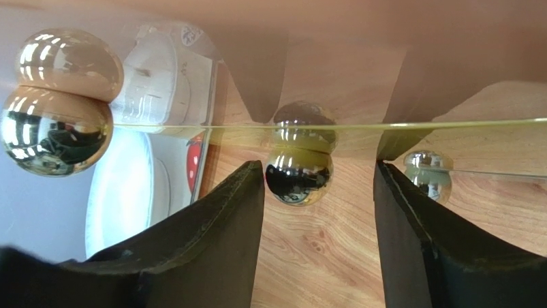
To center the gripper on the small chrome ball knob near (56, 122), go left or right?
left
